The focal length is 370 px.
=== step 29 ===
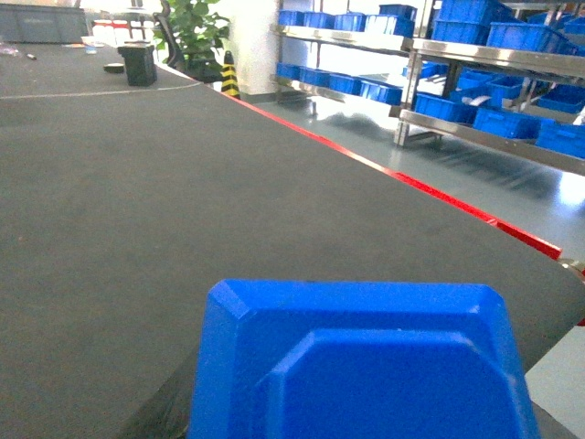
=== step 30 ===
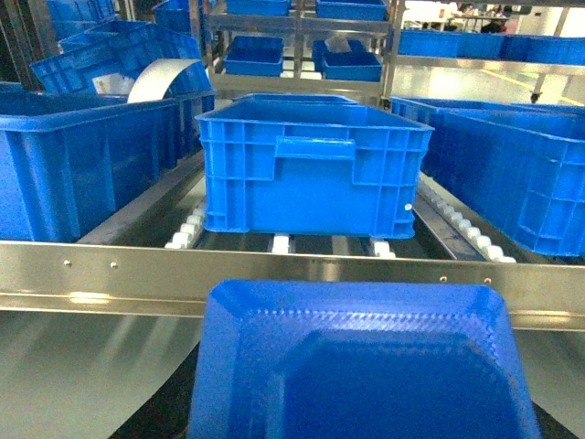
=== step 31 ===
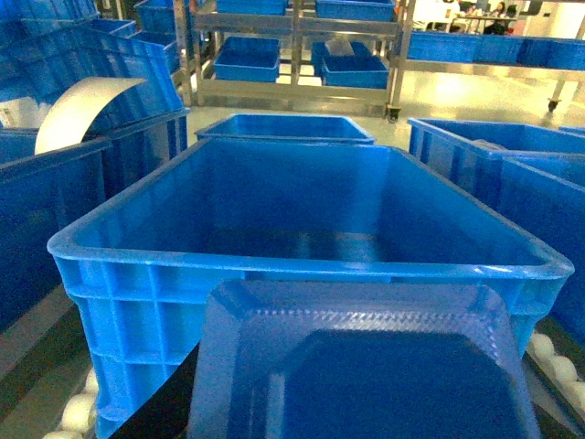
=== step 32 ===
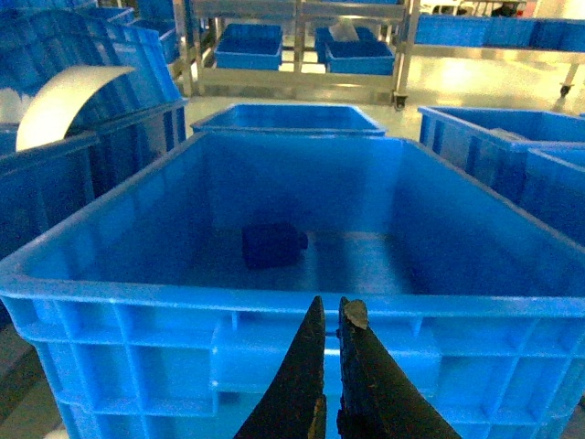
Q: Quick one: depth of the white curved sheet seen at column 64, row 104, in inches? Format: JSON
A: {"answer_in": 18.6}
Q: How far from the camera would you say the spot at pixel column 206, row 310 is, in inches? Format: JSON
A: {"answer_in": 6.5}
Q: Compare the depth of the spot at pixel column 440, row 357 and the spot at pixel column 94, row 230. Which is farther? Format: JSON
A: {"answer": "spot at pixel column 94, row 230"}
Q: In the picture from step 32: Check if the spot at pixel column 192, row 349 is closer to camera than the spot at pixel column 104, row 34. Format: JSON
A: {"answer": true}
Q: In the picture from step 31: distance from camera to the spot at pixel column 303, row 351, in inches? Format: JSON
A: {"answer_in": 2.5}
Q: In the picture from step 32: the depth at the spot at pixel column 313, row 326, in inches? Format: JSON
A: {"answer_in": 3.4}
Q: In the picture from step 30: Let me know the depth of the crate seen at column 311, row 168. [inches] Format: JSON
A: {"answer_in": 19.5}
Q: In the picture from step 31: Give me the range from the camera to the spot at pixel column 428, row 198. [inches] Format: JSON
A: {"answer_in": 17.0}
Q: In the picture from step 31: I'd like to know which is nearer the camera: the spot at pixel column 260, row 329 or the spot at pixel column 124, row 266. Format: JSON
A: {"answer": "spot at pixel column 260, row 329"}
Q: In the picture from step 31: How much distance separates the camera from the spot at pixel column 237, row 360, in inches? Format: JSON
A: {"answer_in": 2.8}
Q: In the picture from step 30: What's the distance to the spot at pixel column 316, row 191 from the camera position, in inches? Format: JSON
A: {"answer_in": 20.0}
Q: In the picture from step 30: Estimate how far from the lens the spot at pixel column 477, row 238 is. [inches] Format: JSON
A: {"answer_in": 23.0}
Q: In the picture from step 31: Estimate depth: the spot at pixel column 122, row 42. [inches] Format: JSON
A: {"answer_in": 27.7}
